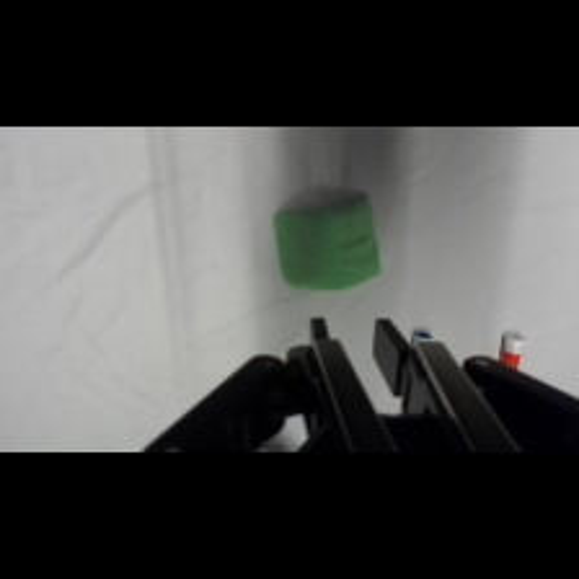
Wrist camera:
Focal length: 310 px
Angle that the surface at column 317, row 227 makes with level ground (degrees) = 15
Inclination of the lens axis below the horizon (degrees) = 76
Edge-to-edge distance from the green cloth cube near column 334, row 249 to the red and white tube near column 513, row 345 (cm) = 15.9
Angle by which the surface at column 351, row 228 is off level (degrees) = 24
